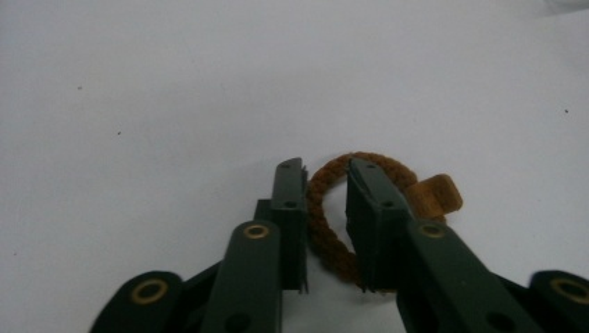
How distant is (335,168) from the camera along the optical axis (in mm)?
118

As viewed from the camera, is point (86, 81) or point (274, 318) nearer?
point (274, 318)

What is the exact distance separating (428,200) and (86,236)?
12.1 centimetres

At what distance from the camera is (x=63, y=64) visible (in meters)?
0.138

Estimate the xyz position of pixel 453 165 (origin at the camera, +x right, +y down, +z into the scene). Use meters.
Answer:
(0.070, 0.000, 0.132)

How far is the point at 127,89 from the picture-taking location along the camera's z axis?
135mm

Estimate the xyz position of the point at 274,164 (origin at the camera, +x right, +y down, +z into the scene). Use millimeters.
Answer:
(-8, -1, 124)

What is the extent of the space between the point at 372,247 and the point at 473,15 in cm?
18.8

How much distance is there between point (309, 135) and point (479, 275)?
8.9 centimetres

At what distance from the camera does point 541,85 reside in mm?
164

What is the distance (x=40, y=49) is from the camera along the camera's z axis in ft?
0.464

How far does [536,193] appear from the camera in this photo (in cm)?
13.0

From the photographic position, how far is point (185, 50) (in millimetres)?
150

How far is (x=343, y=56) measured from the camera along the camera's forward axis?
15.9 cm

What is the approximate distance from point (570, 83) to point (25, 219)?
0.862 feet

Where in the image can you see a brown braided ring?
(327, 208)

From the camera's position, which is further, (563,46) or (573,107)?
(563,46)

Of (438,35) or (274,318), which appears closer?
(274,318)
